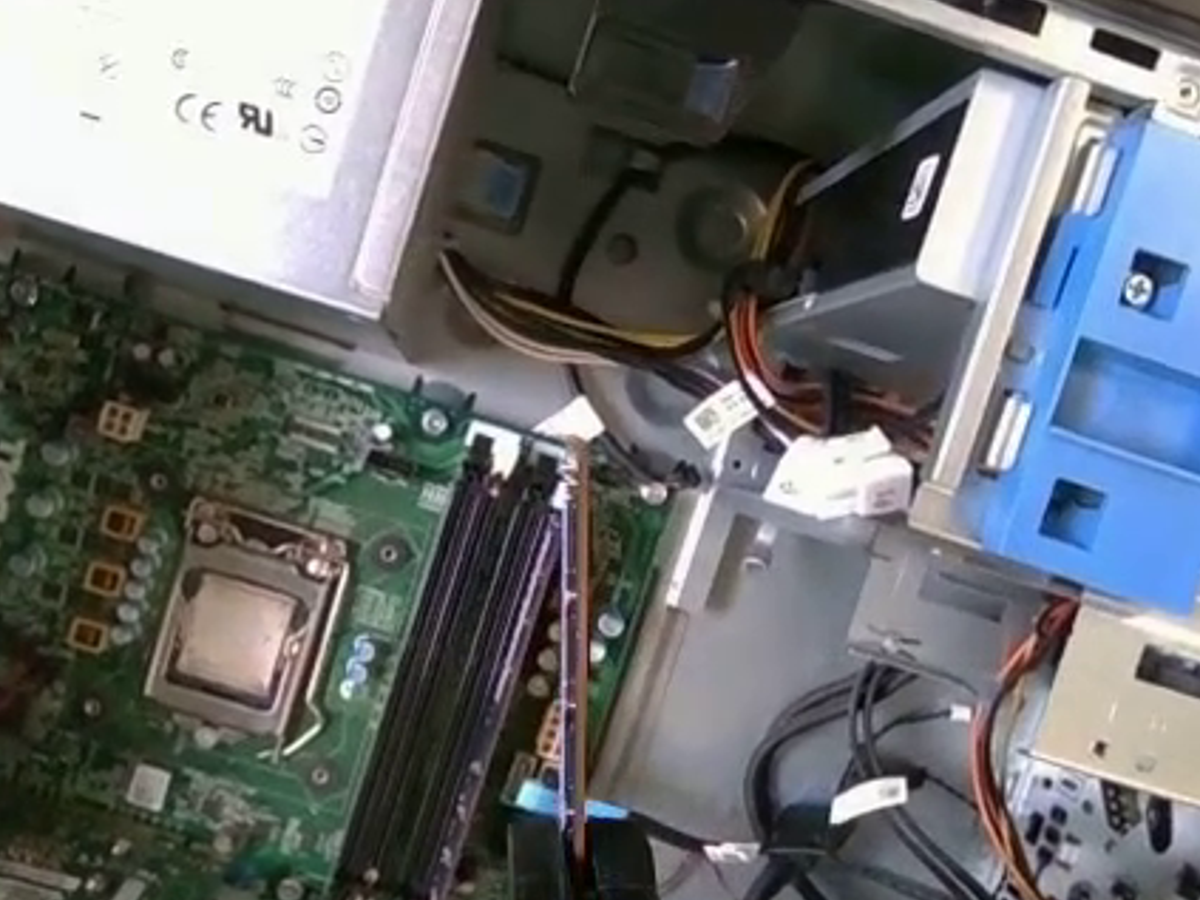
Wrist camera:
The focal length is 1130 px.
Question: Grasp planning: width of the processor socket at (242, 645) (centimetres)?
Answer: ~5.0 cm

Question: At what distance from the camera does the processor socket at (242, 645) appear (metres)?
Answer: ~0.349 m

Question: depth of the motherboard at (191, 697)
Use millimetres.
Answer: ~349 mm

